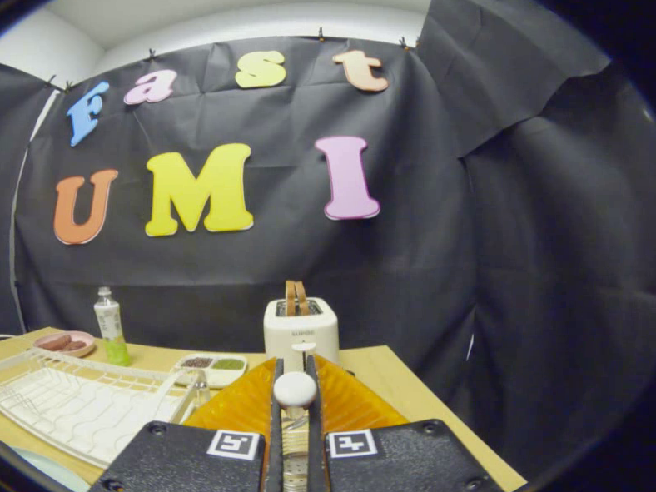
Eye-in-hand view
How far away from the viewer does the point at (346, 320) sit?
A: 44.8 cm
B: 125.4 cm
C: 26.8 cm
D: 74.9 cm
D

How far away from the viewer does the table at (398, 369) sit?
A: 12.7 cm
B: 49.3 cm
C: 25.0 cm
D: 97.1 cm
B

How far away from the viewer does the small white tray at (213, 367) sit?
A: 49.0 cm
B: 89.0 cm
C: 27.0 cm
A

How far away from the viewer does the white toaster at (301, 327) sit?
A: 37.9 cm
B: 66.3 cm
A

How far away from the viewer does the point at (338, 57) sit?
A: 57.0 cm
B: 27.1 cm
C: 39.3 cm
D: 82.8 cm
D

How far away from the viewer does the point at (155, 304) sit?
A: 65.5 cm
B: 143.3 cm
A

Is the point at (416, 241) farther from the camera than the point at (238, 327)?
A: No
B: Yes
B

Tell me the distance from the viewpoint to the point at (148, 82).
A: 133.9 cm
B: 36.9 cm
C: 70.3 cm
D: 19.4 cm
C

